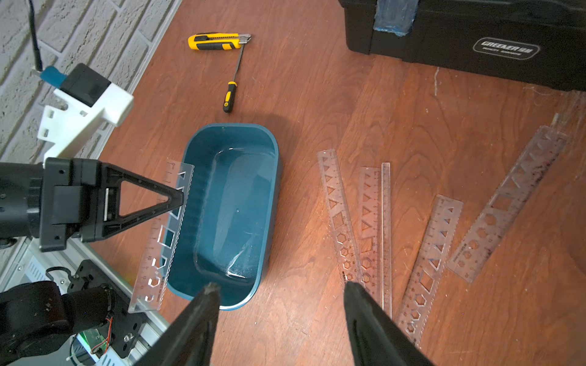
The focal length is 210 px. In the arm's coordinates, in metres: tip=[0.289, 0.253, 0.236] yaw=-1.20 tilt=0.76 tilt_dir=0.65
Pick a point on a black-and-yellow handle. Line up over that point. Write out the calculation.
Black-and-yellow handle: pixel (229, 95)
Where the gripper would land: (324, 258)
Error right in the picture ≈ -0.170 m
Error up in the picture ≈ 0.277 m
Picture right, in the arm's axes = (cos(yaw), sin(yaw)) = (cos(-1.20), sin(-1.20)) = (0.362, -0.932)
Picture up, in the arm's axes = (-sin(yaw), cos(yaw)) = (0.932, 0.362)
Move = error right · picture right + error up · picture up = -0.170 · (0.362, -0.932) + 0.277 · (0.932, 0.362) = (0.197, 0.259) m
Goal = tip + move = (0.289, 0.253) + (0.197, 0.259) = (0.486, 0.512) m
Distance to move = √(0.197² + 0.259²) = 0.325 m
Lined up before moving (within 0.02 m)? 0.325 ≥ 0.02, so no
